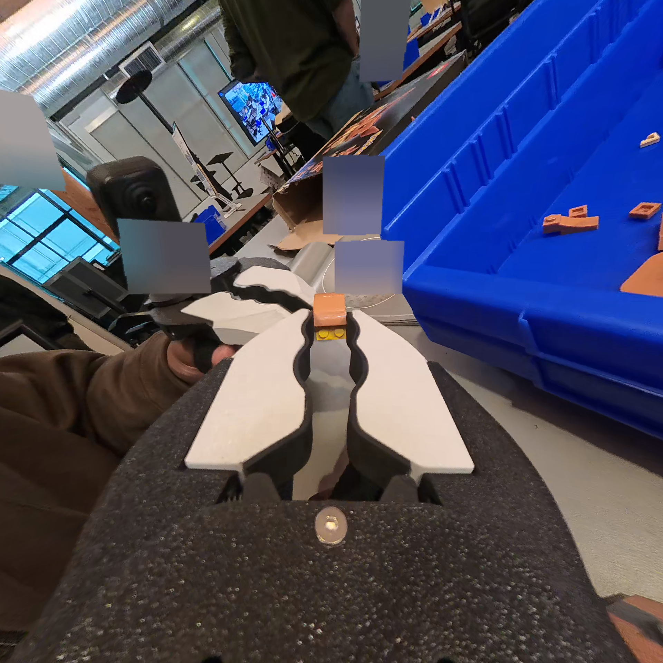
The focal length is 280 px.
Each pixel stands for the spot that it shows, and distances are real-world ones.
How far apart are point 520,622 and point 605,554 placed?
0.346 feet

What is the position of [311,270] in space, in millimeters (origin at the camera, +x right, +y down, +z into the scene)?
(-26, -80, 364)

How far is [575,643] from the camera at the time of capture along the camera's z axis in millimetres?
39

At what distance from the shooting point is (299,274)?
362 millimetres

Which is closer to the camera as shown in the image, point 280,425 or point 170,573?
point 170,573

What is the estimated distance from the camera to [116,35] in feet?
11.398

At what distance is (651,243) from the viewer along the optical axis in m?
0.135

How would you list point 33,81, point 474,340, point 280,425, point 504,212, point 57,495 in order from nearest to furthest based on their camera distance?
point 280,425
point 474,340
point 504,212
point 57,495
point 33,81

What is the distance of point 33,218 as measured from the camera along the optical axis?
446.4 cm

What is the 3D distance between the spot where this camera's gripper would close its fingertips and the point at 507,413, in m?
0.109

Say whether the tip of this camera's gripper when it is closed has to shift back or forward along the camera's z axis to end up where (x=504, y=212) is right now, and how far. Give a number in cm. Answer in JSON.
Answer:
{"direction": "forward", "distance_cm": 2.2}

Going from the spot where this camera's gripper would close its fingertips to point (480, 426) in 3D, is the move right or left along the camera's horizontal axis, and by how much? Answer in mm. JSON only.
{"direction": "right", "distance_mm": 40}

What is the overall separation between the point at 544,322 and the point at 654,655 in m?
0.083

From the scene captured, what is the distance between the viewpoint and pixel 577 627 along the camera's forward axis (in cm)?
4.3

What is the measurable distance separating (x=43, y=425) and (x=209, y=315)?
9.01 inches

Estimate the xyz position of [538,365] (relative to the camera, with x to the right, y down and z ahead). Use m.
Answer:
(0.084, 0.014, 0.113)

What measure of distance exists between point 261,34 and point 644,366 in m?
1.767

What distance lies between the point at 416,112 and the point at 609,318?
1.422 feet

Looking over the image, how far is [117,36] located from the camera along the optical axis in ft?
11.449

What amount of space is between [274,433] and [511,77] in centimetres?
20.8

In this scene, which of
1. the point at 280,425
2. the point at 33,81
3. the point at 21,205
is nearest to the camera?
the point at 280,425

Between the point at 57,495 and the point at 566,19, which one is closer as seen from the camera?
the point at 566,19

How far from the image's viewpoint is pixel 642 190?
156mm

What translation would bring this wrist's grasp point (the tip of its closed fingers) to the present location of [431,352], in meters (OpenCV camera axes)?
(0.073, 0.024, 0.058)

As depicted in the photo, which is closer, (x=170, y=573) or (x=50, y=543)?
(x=170, y=573)

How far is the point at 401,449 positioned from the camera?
6.7 centimetres

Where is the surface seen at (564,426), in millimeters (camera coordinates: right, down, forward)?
(112, 46, 133)
